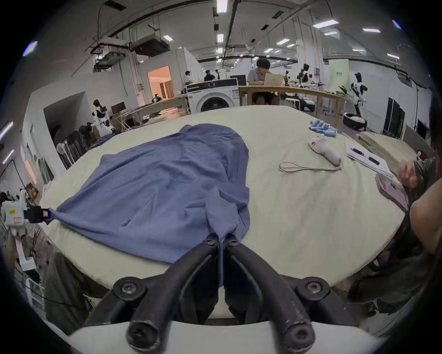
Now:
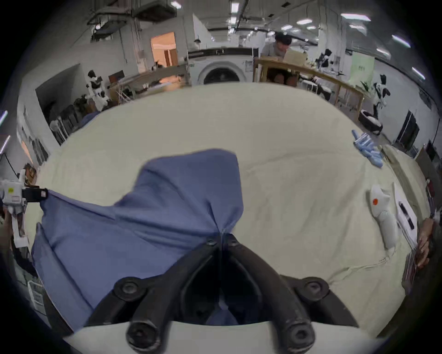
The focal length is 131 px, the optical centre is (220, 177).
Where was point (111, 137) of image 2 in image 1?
[139, 144]
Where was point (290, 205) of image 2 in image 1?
[251, 151]
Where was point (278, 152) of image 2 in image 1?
[247, 136]
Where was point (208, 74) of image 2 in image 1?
[204, 103]
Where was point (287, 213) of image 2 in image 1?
[250, 154]
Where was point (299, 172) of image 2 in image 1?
[258, 141]
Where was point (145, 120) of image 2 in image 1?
[164, 134]
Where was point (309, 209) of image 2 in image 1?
[263, 152]
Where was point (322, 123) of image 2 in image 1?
[283, 122]
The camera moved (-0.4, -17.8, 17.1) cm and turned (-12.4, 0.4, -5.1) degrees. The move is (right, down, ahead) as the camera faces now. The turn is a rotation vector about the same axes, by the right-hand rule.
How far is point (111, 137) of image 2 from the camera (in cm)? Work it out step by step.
Same point in image 1: (139, 144)
Lens distortion: too large to triangulate
Depth: about 35.0 cm
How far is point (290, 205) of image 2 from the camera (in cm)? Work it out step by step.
Same point in image 1: (251, 151)
Lens distortion: too large to triangulate
Depth: about 16.6 cm
